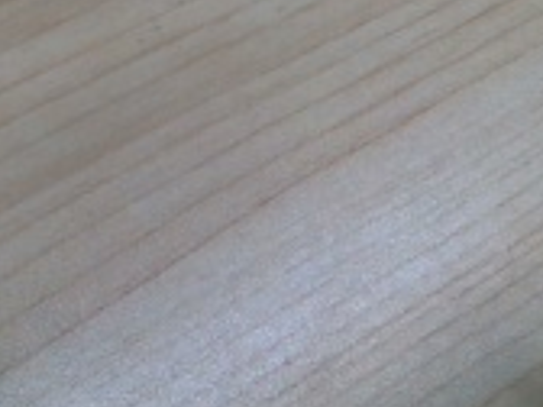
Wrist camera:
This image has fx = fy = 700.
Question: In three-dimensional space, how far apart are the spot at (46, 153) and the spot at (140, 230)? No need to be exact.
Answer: The direct distance between the spot at (46, 153) and the spot at (140, 230) works out to 2 cm.

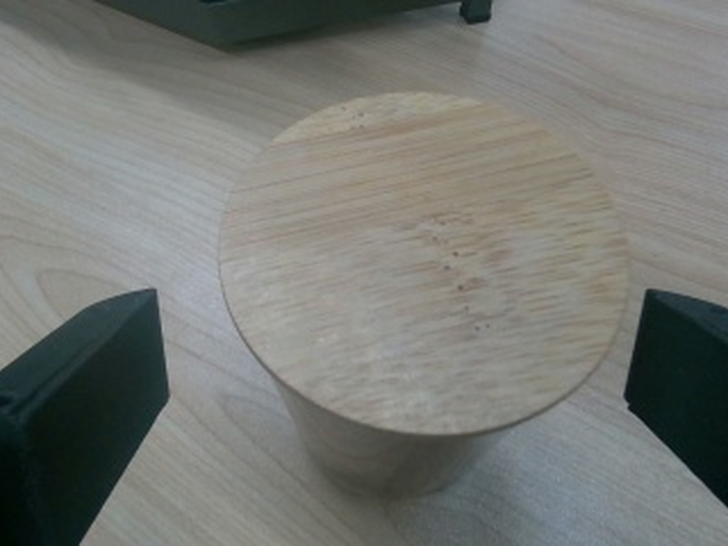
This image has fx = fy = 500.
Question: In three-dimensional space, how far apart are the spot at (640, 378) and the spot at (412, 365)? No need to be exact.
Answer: The direct distance between the spot at (640, 378) and the spot at (412, 365) works out to 5 cm.

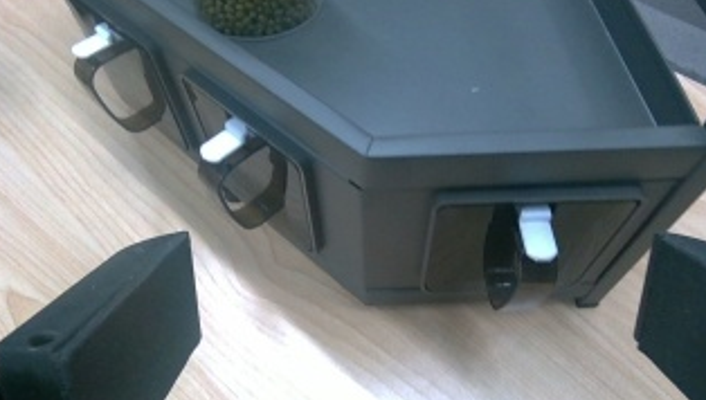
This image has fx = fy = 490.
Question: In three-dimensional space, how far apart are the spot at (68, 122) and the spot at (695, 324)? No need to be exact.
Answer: The direct distance between the spot at (68, 122) and the spot at (695, 324) works out to 41 cm.

